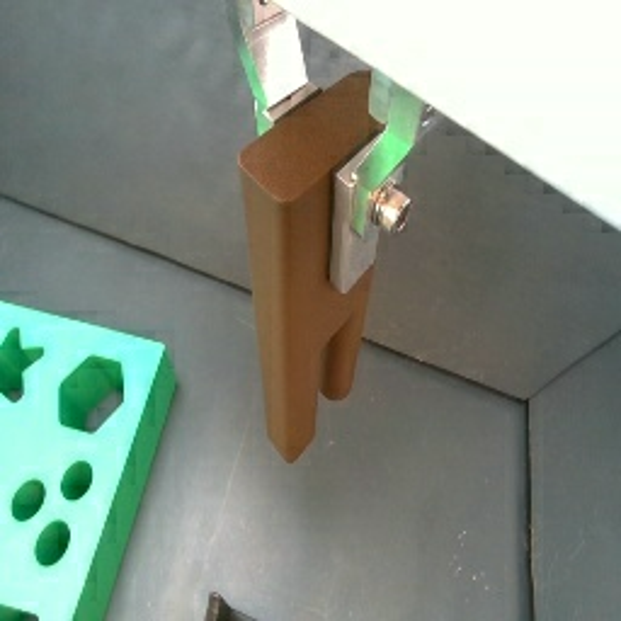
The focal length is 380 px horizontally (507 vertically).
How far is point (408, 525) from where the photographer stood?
314mm

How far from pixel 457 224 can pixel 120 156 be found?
0.350 meters

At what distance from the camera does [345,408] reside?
0.357 meters

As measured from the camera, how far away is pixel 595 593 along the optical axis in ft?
0.875

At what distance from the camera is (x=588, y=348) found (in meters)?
0.341

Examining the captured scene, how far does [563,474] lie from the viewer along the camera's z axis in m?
0.313

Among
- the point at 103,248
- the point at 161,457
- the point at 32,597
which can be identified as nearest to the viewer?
the point at 32,597

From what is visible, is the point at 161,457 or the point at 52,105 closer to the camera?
the point at 161,457

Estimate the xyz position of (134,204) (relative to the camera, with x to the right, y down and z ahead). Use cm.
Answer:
(-18.4, -8.6, 41.1)

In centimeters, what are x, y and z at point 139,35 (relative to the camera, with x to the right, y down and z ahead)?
(-16.5, -20.9, 37.8)

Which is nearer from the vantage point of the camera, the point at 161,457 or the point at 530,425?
the point at 161,457

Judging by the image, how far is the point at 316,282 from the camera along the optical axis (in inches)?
5.67

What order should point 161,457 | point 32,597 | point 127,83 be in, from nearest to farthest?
1. point 32,597
2. point 161,457
3. point 127,83

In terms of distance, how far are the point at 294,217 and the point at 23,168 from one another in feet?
1.516

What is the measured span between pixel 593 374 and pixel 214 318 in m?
0.356

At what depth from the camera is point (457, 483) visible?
332mm

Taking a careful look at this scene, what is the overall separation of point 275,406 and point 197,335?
20.9cm

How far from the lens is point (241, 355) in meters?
0.375

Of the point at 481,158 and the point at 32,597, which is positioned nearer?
the point at 32,597

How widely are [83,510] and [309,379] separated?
18.8cm

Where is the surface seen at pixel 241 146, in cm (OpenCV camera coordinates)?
(-6.2, -12.3, 37.7)

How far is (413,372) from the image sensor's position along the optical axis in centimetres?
37.7

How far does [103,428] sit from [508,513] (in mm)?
337
